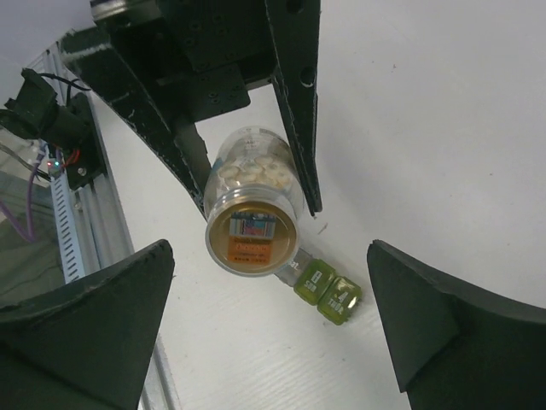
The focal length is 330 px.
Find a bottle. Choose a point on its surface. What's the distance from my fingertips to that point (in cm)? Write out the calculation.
Where the fingertips would meet: at (271, 246), depth ~ 14.9 cm
Bottle: at (254, 202), depth ~ 13.2 cm
Ahead = object depth - fingertip depth = 13.2 - 14.9 = -1.7 cm
Right of the fingertips ~ -0.6 cm
Down from the fingertips ~ -1.9 cm
Straight-line distance = sqrt(ahead**2 + right**2 + down**2) = sqrt((-1.7)**2 + (-0.6)**2 + (-1.9)**2) = 2.6 cm
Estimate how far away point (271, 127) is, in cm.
43.3
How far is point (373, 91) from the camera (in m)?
0.398
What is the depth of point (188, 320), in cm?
38.8
